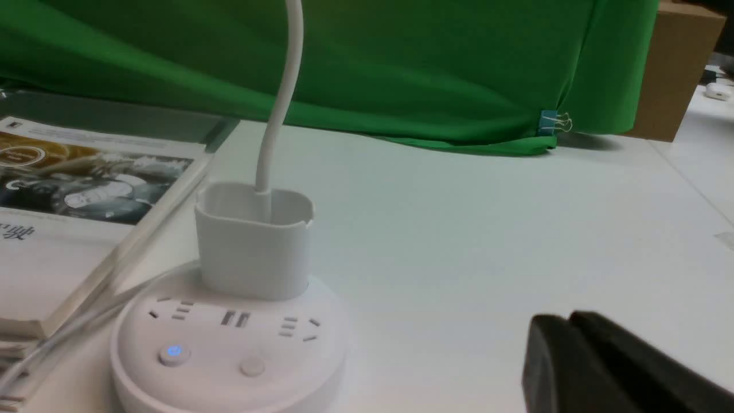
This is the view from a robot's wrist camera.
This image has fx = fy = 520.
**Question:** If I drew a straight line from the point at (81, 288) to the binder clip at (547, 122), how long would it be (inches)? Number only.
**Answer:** 20.1

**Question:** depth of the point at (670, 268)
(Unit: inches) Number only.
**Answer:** 17.3

